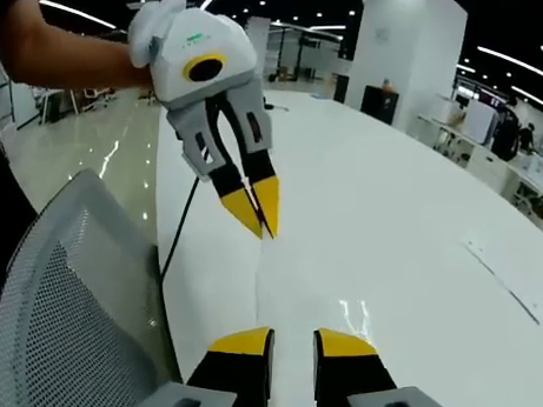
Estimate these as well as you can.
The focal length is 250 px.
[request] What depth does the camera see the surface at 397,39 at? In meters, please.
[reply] 1.999
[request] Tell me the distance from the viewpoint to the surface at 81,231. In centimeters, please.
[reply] 23.2
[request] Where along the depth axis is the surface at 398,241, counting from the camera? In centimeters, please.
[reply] 42.3
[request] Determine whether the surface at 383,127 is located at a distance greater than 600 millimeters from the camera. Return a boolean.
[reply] True
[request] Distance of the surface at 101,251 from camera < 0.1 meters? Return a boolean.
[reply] False
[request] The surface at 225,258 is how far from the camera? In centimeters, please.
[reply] 35.3
